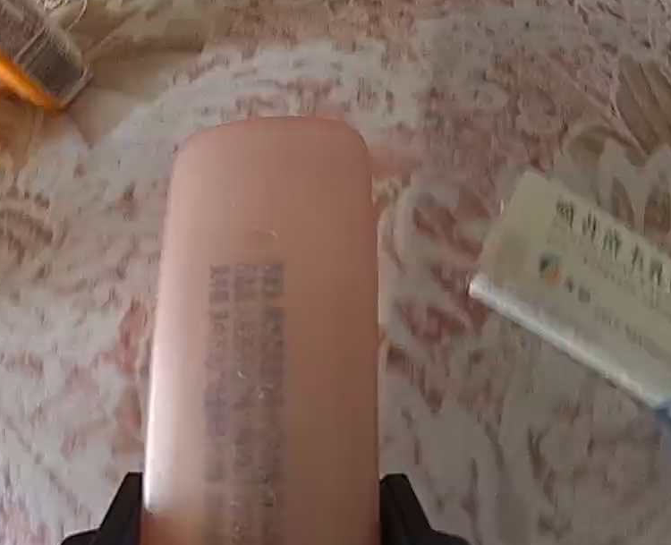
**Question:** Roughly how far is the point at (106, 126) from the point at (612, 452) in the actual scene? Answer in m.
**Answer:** Roughly 0.210 m.

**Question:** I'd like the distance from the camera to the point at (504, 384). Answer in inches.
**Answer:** Roughly 6.3 in.

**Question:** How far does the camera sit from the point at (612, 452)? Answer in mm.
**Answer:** Maybe 153 mm.

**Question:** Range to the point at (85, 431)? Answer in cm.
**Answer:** The point at (85, 431) sits about 15.6 cm away.

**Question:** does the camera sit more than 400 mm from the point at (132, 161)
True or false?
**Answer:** False.

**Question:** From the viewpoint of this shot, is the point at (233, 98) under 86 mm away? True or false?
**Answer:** False.

